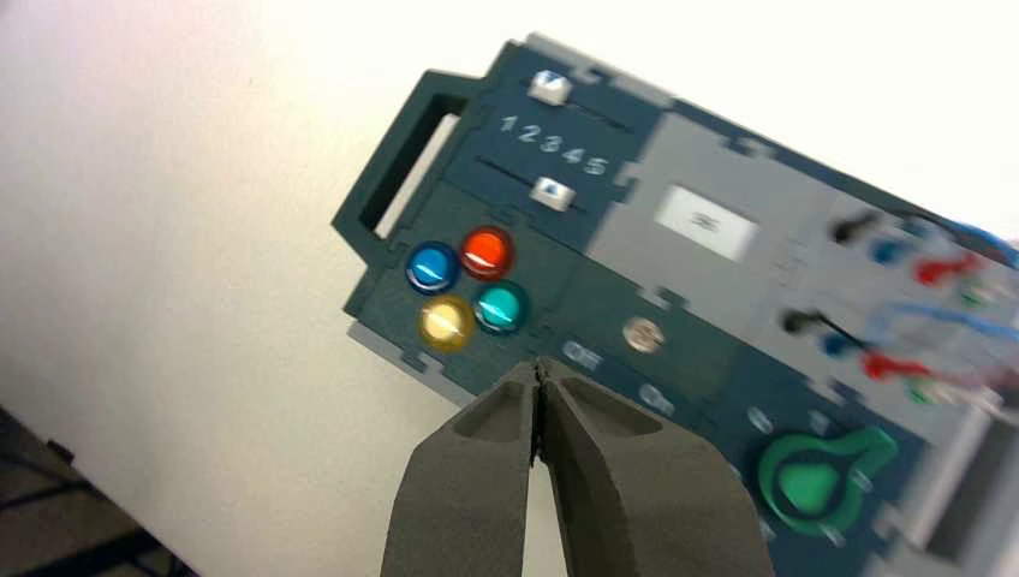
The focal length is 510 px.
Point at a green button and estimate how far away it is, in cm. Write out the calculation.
Position in the image: (500, 308)
Edge pixels: (476, 308), (525, 308)
Size in pixels = 525 - 476 = 49 px
Actual size ≈ 2.7 cm
Distance from the camera = focal length · actual size / size in pixels = 510 · 2.7 / 49 = 28.1 cm
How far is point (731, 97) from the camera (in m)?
0.376
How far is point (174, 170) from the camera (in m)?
0.437
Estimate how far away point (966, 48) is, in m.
0.357
